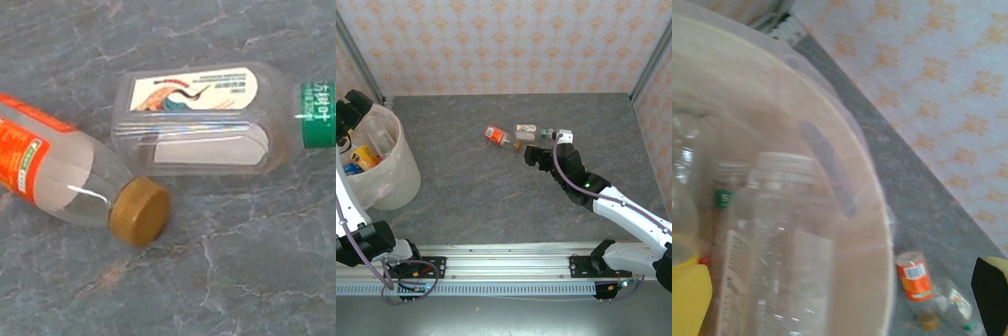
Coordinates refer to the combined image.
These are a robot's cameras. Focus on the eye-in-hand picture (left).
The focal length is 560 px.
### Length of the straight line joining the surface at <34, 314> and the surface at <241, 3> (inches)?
Around 11.5 in.

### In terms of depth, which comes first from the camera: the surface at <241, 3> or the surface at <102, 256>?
The closer one is the surface at <102, 256>.

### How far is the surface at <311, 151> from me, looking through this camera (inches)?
Depth: 14.2 in.

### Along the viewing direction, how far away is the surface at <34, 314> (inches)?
The depth is 13.6 in.

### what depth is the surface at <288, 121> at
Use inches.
Approximately 12.7 in.

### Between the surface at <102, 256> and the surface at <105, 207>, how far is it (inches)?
They're about 1.6 in apart.

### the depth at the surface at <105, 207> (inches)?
Its depth is about 13.2 in.

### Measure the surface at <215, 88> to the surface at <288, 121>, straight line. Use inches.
The distance is about 1.8 in.

